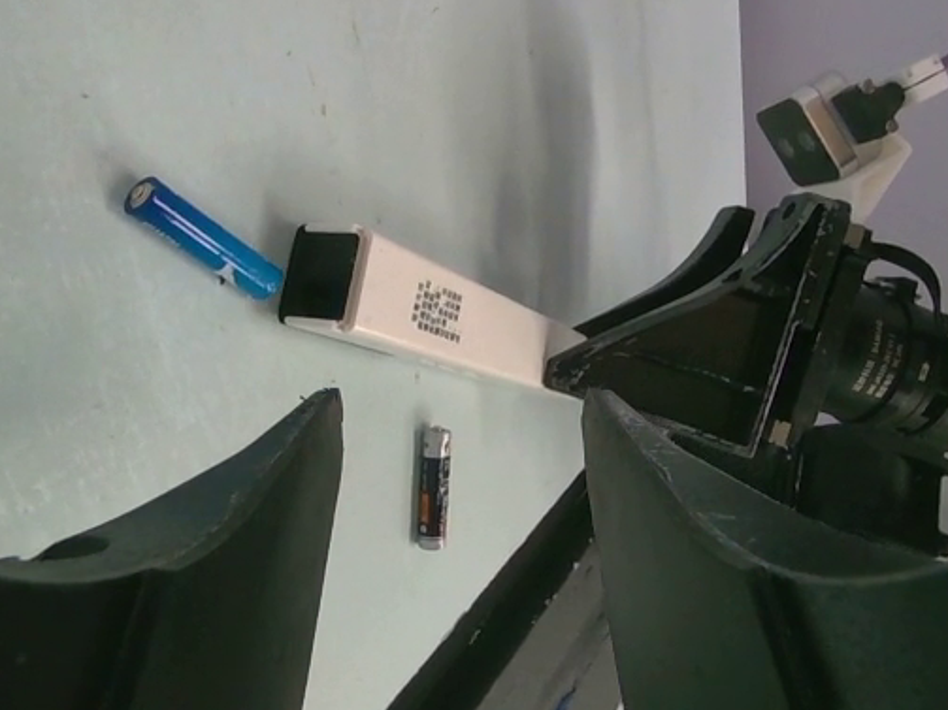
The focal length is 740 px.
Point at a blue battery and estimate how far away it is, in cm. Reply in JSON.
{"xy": [151, 200], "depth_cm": 16.4}
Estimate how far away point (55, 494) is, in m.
0.16
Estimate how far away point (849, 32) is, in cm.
62.5
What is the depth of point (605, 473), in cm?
12.7
